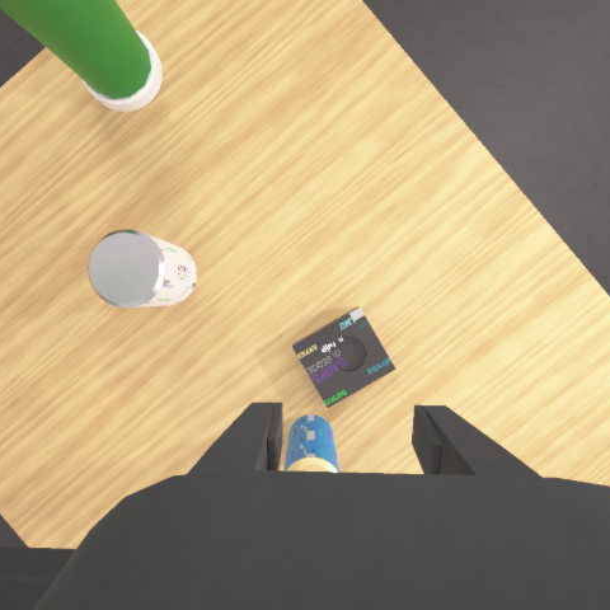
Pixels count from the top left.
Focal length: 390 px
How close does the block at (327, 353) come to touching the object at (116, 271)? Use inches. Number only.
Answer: 5
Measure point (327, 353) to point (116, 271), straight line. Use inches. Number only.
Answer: 9
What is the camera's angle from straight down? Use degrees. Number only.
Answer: 2
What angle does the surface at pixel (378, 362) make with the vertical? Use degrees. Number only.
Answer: 90
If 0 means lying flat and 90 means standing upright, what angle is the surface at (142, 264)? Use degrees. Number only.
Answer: 0
